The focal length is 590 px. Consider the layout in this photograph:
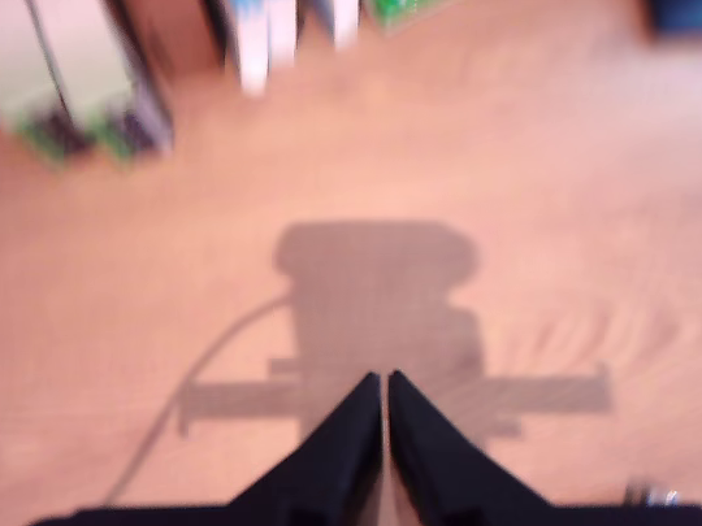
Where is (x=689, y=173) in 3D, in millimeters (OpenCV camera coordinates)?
(174, -46, 299)

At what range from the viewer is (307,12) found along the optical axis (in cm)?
35.7

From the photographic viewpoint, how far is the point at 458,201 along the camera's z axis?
1.003 ft

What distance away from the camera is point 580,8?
0.340 meters

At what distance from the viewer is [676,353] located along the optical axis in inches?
10.58

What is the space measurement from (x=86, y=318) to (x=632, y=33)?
33.4 cm

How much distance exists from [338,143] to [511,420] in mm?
170

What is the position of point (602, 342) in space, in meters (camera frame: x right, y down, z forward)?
(0.118, 0.037, 0.274)

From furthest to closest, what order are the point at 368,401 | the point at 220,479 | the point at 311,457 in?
the point at 220,479 > the point at 368,401 > the point at 311,457

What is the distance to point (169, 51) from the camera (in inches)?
12.69

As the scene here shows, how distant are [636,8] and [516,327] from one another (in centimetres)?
20.5

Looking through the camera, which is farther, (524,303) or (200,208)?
(200,208)

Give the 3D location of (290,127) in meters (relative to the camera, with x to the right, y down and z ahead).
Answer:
(-0.034, -0.076, 0.330)

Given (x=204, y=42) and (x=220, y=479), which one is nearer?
(x=220, y=479)

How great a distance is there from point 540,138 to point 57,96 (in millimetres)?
243

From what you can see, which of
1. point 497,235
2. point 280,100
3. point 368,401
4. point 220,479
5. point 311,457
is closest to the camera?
point 311,457

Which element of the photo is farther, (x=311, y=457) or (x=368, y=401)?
(x=368, y=401)

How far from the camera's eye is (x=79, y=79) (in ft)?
0.948

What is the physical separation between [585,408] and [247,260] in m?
0.178

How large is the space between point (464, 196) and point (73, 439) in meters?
0.225

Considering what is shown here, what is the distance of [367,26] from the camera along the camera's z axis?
0.349 metres

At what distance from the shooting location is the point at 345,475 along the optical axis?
0.087 meters

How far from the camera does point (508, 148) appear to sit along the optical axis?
314 millimetres
